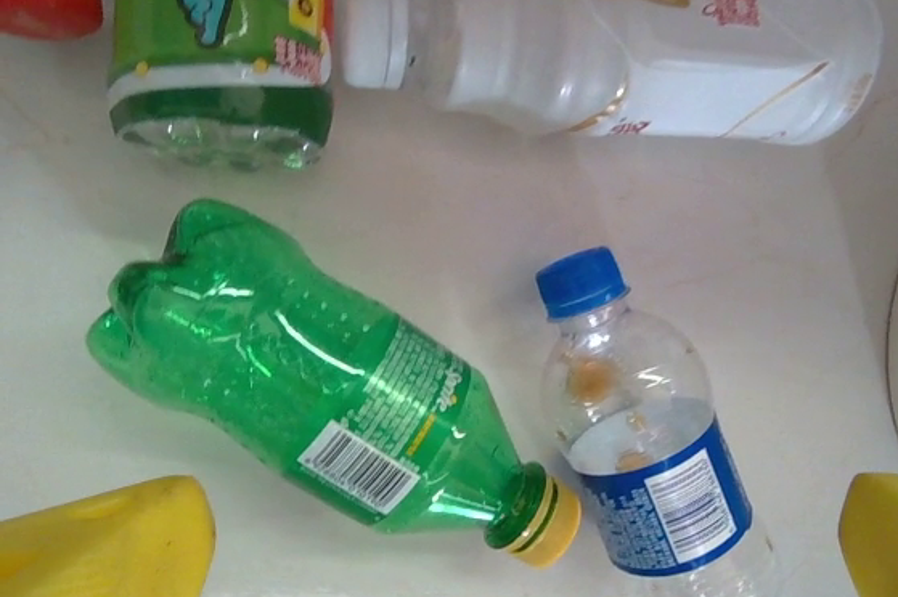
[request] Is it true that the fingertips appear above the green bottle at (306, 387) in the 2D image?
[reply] no
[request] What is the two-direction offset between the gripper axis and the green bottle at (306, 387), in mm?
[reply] left 60, down 31
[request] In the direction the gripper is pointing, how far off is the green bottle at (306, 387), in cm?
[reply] 7.3
